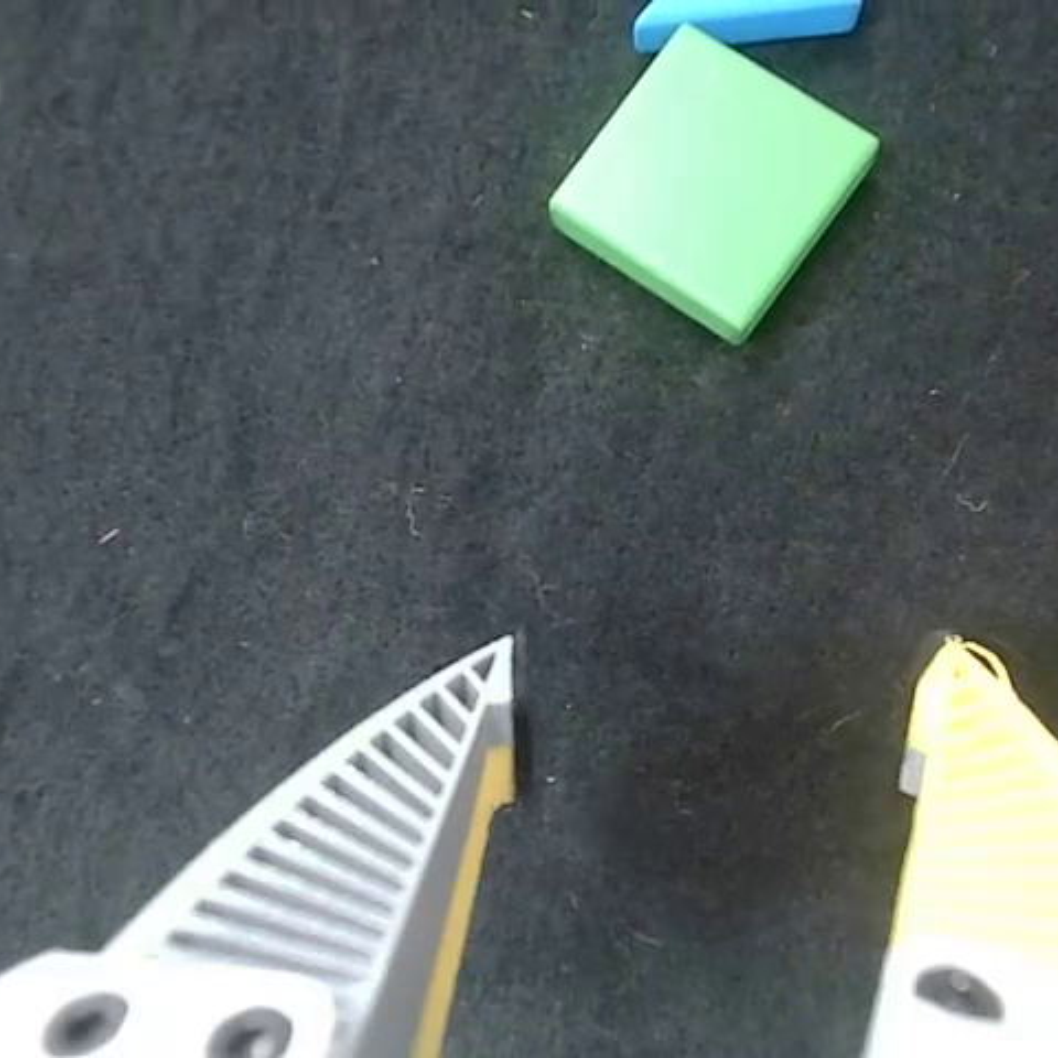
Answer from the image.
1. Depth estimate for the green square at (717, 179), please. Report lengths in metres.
0.148 m
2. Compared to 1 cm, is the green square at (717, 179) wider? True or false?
true
